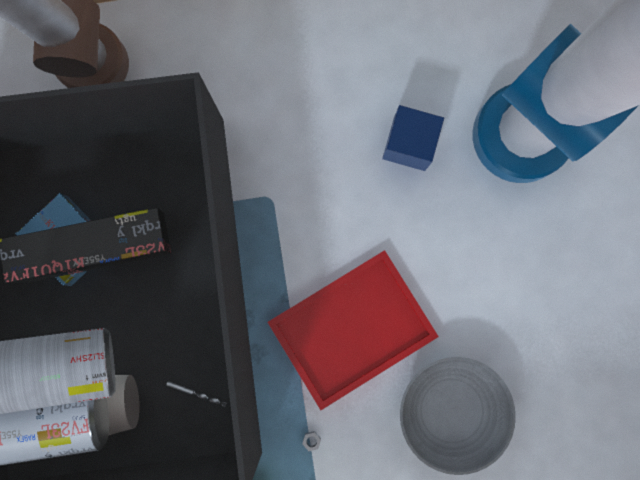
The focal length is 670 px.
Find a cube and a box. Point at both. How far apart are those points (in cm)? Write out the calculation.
Cube: pixel (413, 138), depth ≈ 75.9 cm
Box: pixel (84, 246), depth ≈ 73.1 cm
Offset across the image ≈ 38.5 cm
Depth offset = 75.9 - 73.1 = 2.8 cm
Distance = √(offset across the image² + depth offset²) = √(38.5² + 2.8²) = 38.6 cm
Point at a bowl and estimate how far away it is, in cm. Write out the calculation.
Location: (457, 416)
Edges: (400, 416), (515, 416)
Apparent span = 515 - 400 = 115 px
True span ≈ 12.9 cm
Distance = focal length · true span / apparent span = 670 · 12.9 / 115 = 75.2 cm
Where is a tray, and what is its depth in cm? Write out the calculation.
Location: (352, 330)
Edges: (294, 366), (411, 293)
Apparent span = √((411 - 294)² + (366 - 293)²) = 138 px
True span ≈ 16.1 cm
Distance = focal length · true span / apparent span = 670 · 16.1 / 138 = 78.2 cm
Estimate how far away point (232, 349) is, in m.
0.635
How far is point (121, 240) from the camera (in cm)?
73.3
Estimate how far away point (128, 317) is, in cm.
78.8
